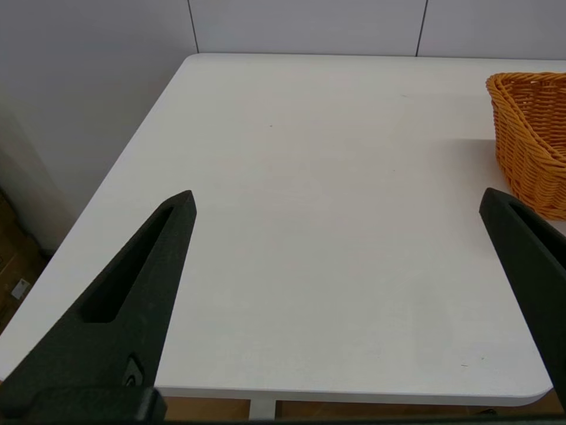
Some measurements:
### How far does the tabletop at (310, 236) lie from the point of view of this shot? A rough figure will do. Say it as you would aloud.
Thirty-seven centimetres.

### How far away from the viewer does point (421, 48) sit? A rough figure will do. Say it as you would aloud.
Sixty-six centimetres.

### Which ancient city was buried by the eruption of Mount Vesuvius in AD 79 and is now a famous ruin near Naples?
Pompeii

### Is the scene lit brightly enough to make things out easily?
Yes, the lighting is even and bright enough to see things clearly.

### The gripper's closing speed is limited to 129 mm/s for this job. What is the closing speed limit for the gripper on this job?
The closing speed is limited to 129 mm/s.

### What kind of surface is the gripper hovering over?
A plain white table

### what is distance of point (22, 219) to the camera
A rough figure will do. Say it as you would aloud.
One hundred seven centimetres.

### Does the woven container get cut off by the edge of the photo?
Yes, part of it is outside the frame on the right.

